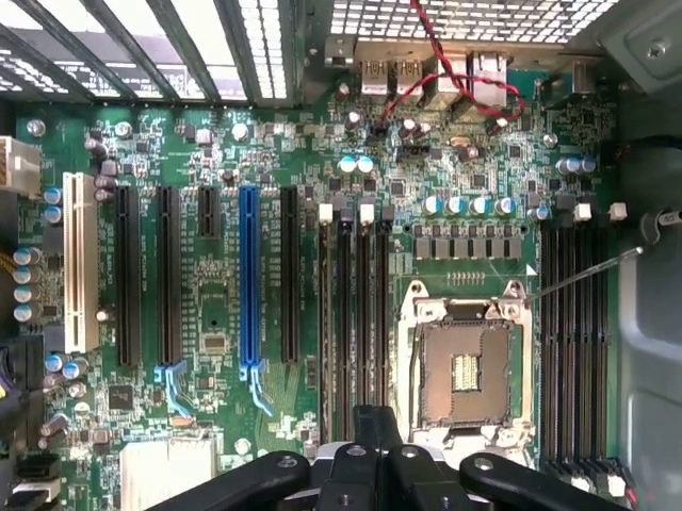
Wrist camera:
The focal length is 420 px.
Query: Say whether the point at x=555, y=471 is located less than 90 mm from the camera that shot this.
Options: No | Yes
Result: No
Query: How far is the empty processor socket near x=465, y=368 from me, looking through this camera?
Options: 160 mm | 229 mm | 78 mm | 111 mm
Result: 229 mm
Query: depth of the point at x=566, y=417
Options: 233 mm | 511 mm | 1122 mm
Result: 233 mm
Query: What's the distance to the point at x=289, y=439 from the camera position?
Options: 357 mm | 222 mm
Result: 222 mm
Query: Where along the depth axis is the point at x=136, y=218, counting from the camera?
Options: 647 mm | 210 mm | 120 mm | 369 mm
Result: 210 mm
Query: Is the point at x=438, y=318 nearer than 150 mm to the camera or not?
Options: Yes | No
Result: No
